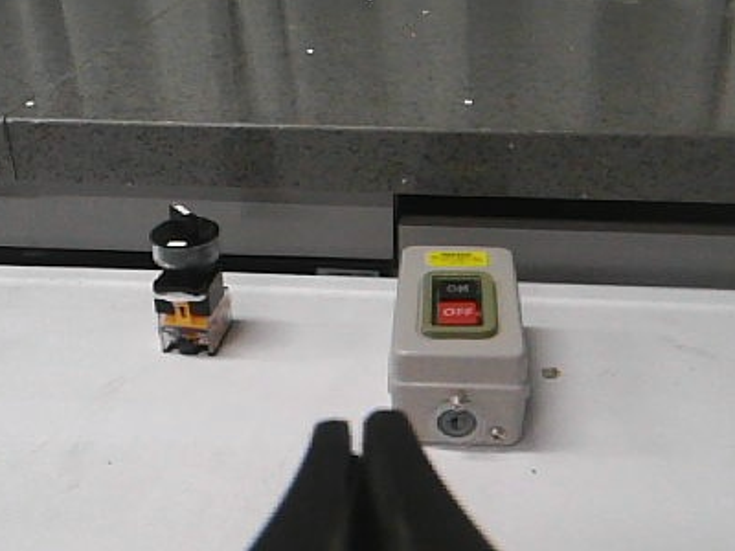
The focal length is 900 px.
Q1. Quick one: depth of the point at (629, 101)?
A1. about 52.3 cm

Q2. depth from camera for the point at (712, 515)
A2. about 36.4 cm

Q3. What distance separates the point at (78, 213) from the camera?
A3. about 54.4 cm

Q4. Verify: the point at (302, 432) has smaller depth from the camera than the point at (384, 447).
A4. no

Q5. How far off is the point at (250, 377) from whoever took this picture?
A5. about 45.1 cm

